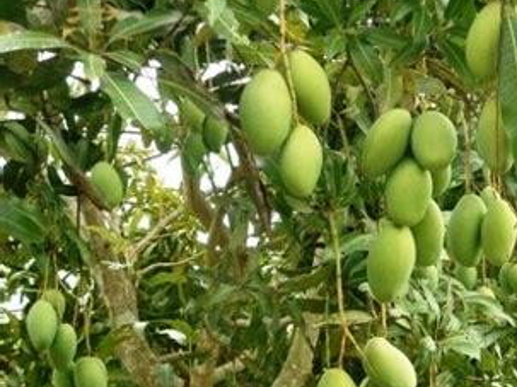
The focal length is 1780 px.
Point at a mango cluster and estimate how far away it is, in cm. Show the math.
Position in the image: (406, 195)
Edges: (395, 299), (422, 113)
Span in the image = sqrt((422 - 395)^2 + (299 - 113)^2) = 188 px
Actual span ≈ 23.1 cm
Distance from the camera = focal length * actual span / span in the image = 1780 * 23.1 / 188 = 218.7 cm
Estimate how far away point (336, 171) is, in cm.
278.6
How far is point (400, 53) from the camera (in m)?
2.354
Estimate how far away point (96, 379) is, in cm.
335.4
